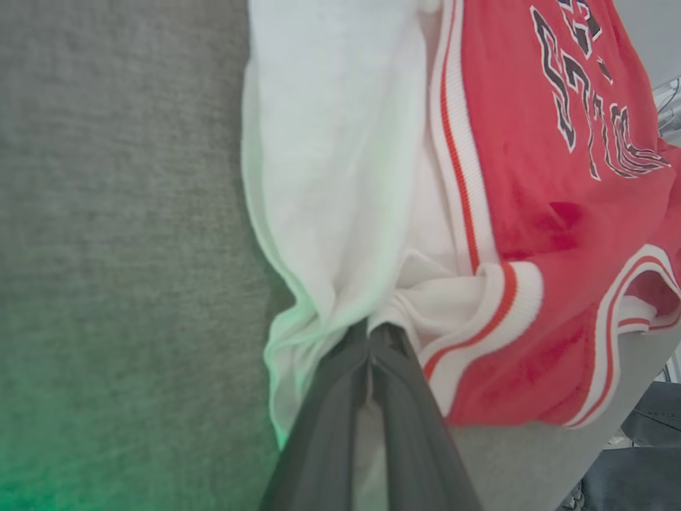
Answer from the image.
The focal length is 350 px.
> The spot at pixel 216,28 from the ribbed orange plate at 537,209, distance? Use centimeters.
no ribbed orange plate visible
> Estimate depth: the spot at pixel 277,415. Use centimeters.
7.9
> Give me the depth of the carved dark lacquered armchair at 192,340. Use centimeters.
not in view
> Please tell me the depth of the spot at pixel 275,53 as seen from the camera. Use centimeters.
8.3
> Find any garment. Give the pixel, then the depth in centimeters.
530,141, 14.4 centimetres
